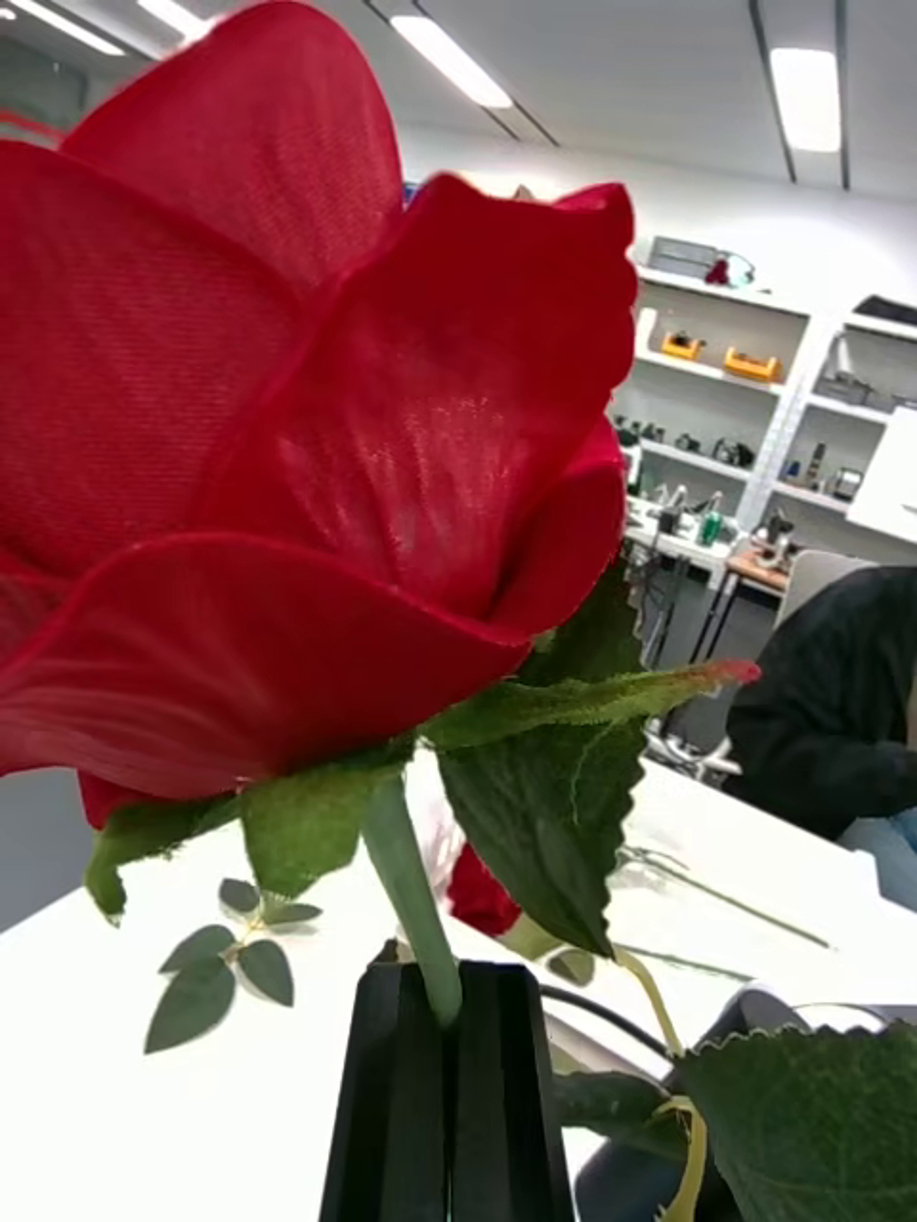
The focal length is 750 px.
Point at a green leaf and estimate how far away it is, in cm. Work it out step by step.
Location: (195, 999)
Opposite edges: (148, 1035), (232, 972)
Apparent size = √((232 - 148)² + (1035 - 972)²) = 105 px
Physical size ≈ 6.7 cm
Depth = focal length × physical size / apparent size = 750 × 6.7 / 105 = 47.9 cm
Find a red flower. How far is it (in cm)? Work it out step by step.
Location: (472, 892)
Opposite edges: (453, 870), (504, 932)
Apparent size = √((504 - 453)² + (932 - 870)²) = 80 px
Physical size ≈ 6.4 cm
Depth = focal length × physical size / apparent size = 750 × 6.4 / 80 = 60.0 cm
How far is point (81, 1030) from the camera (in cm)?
47.4
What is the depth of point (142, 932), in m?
0.554
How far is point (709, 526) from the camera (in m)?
2.783
